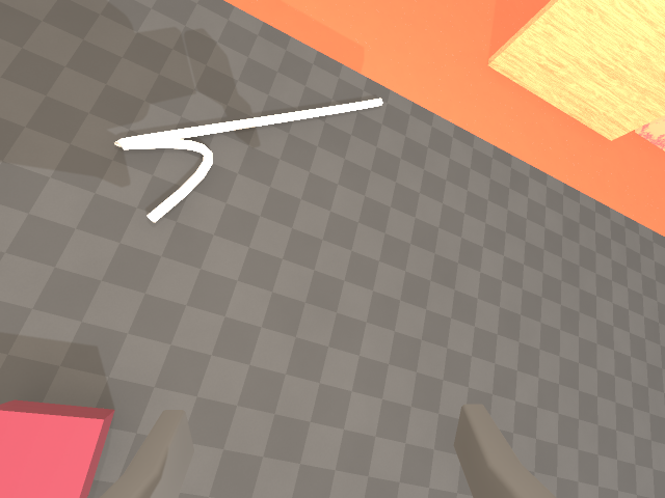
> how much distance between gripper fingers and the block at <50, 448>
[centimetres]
11.9 centimetres
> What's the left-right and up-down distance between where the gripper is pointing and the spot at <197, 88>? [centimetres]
left by 7.7 centimetres and up by 8.3 centimetres
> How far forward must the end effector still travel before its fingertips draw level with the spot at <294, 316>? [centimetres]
10.9 centimetres
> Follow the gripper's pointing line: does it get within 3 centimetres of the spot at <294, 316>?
no
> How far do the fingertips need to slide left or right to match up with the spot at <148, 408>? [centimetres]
left by 8.6 centimetres
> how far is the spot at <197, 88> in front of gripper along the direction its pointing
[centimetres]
18.0 centimetres
